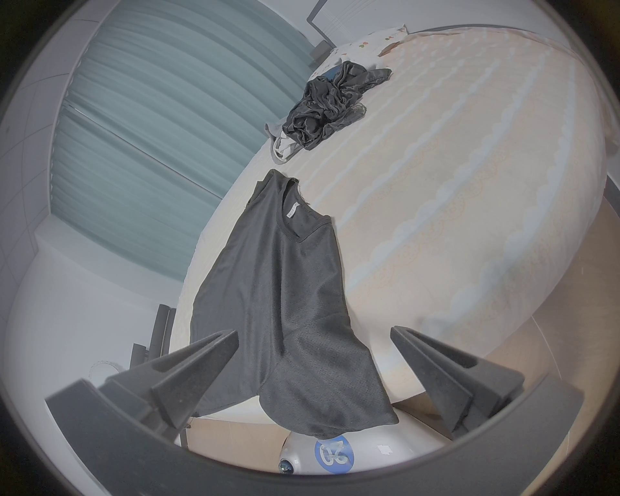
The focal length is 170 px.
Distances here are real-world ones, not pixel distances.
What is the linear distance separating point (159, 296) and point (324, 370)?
280.9cm

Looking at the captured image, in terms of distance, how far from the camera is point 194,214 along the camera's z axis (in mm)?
1680

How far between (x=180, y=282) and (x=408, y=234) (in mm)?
3135

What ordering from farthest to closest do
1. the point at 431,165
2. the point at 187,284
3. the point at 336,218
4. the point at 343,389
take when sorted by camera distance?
the point at 187,284 → the point at 336,218 → the point at 431,165 → the point at 343,389

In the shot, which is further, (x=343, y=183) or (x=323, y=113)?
(x=323, y=113)

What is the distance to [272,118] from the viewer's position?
1272 millimetres

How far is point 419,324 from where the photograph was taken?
0.104 meters

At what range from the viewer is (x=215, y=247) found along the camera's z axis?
691mm

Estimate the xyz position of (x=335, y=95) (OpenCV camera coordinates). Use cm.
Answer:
(6.9, -40.0, 34.3)

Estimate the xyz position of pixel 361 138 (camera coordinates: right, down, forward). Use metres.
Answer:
(0.091, -0.191, 0.255)

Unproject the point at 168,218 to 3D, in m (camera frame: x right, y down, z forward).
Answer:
(-1.668, -0.345, 1.600)

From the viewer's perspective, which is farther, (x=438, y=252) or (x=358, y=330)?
(x=358, y=330)

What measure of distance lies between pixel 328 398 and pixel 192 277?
3.495 ft

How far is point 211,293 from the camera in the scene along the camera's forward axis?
17.62 inches

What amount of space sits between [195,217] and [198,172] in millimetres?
538

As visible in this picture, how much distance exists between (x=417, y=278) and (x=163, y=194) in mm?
2197

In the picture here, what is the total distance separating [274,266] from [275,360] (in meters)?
0.140

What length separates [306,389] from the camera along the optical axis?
13.0 cm

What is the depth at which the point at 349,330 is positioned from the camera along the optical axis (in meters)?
0.136

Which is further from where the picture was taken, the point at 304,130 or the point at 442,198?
the point at 304,130

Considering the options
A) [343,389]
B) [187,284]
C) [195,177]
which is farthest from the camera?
[195,177]

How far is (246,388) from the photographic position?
19.5cm

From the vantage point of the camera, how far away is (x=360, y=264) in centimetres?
16.3
